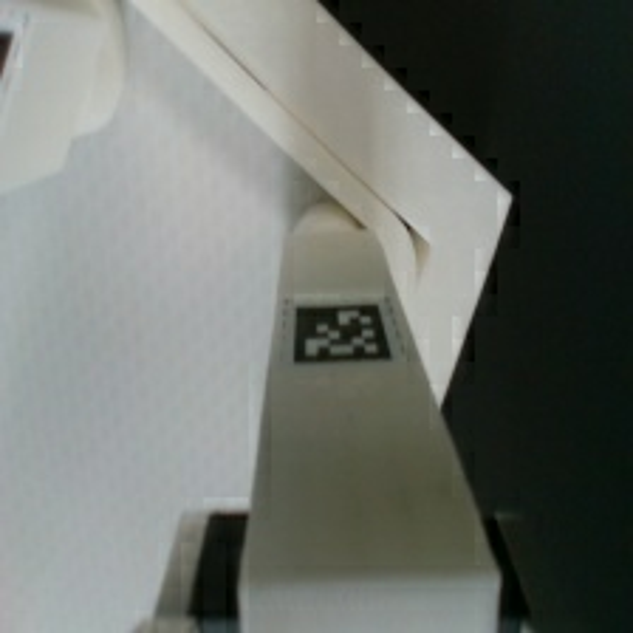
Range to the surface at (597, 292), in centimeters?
It's 18.4 cm away.

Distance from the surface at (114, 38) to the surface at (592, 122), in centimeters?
I'd say 17.7 cm.

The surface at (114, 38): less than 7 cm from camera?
No

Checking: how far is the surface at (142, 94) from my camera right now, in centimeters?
16.9 cm or so.

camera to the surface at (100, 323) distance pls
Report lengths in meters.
0.182 m.

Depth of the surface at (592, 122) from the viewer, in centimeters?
The surface at (592, 122) sits about 17.3 cm away.

